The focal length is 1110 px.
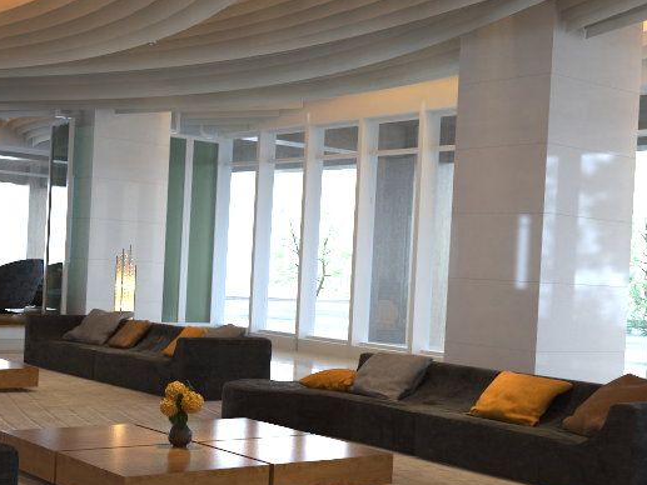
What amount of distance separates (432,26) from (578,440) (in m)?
5.40

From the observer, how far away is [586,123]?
10.1m

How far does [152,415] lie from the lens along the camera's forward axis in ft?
30.0

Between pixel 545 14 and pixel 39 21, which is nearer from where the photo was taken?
pixel 545 14

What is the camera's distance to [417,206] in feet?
49.4

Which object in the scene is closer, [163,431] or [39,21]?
[163,431]

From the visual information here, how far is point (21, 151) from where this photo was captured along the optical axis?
24.9 meters

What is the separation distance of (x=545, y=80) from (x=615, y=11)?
1.02 meters

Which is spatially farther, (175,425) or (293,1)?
(293,1)

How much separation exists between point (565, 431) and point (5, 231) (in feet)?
65.0

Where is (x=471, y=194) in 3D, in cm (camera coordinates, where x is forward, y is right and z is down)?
(1058, 141, -46)

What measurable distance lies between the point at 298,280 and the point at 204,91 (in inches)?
143

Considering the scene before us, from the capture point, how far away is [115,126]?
704 inches

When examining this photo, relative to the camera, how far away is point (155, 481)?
5422 mm

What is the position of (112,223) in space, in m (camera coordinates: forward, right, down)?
(17.85, -3.22, -0.28)

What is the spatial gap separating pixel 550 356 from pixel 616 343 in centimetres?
93

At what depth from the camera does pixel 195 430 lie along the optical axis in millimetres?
6902

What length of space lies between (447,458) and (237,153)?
42.2ft

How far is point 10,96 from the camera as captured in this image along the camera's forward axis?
56.5 feet

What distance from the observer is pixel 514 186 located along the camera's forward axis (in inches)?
397

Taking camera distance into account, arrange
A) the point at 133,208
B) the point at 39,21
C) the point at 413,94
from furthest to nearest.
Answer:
the point at 133,208
the point at 413,94
the point at 39,21

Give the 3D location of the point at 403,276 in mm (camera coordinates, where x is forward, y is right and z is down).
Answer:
(15577, 1122, 482)

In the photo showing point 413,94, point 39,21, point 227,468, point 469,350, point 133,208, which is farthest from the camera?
point 133,208
